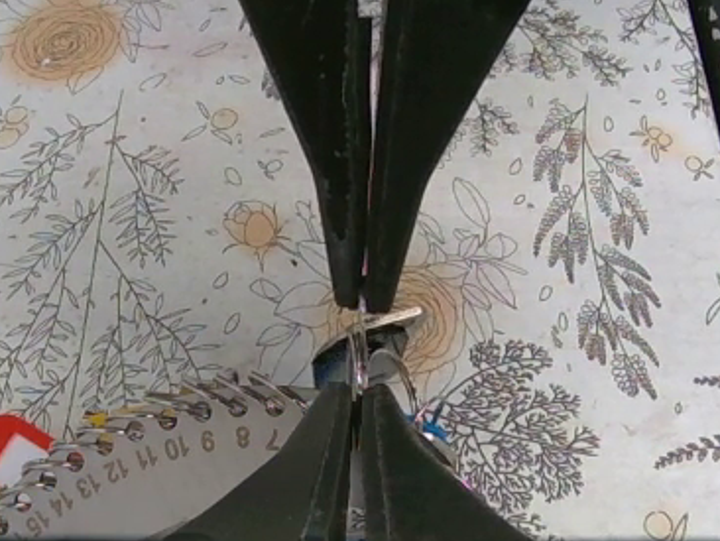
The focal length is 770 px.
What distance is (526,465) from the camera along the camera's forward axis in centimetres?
20.0

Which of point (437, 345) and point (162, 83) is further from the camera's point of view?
point (162, 83)

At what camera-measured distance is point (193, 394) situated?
0.157 meters

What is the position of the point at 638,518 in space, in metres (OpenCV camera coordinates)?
(0.071, 0.063, 0.192)

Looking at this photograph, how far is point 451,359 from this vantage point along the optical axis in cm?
21.7

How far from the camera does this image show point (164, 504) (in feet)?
0.515

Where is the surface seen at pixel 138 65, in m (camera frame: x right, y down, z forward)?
(-0.081, -0.075, 0.283)

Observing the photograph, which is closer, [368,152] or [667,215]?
[368,152]

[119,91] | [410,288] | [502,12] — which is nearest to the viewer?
[502,12]

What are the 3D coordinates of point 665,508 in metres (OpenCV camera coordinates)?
(0.079, 0.061, 0.192)

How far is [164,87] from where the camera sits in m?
0.277

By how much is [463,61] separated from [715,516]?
0.147m

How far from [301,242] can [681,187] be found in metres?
0.122

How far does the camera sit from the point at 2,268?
24.1 cm

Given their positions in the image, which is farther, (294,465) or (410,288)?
(410,288)

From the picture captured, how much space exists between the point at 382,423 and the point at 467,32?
2.27 inches

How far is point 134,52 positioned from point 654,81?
187mm

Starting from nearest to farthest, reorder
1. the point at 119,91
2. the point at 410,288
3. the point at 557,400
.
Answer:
the point at 557,400 < the point at 410,288 < the point at 119,91

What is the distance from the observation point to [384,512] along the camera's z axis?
8.4cm

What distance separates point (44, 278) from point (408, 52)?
6.87 inches

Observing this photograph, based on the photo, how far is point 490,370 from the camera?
21.4 centimetres

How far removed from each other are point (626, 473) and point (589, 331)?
0.137 feet

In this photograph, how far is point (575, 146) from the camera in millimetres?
253
